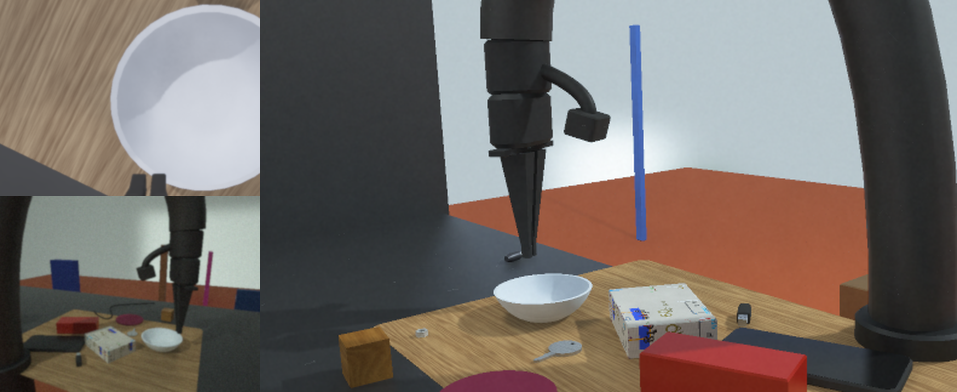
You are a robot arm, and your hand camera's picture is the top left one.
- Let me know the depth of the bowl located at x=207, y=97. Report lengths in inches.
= 6.4
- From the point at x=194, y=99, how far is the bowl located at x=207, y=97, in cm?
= 0.7
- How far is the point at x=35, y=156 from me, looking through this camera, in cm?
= 19.0
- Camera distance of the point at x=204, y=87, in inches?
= 6.4
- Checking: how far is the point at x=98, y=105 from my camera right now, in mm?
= 177
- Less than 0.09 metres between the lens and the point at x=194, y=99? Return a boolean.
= false
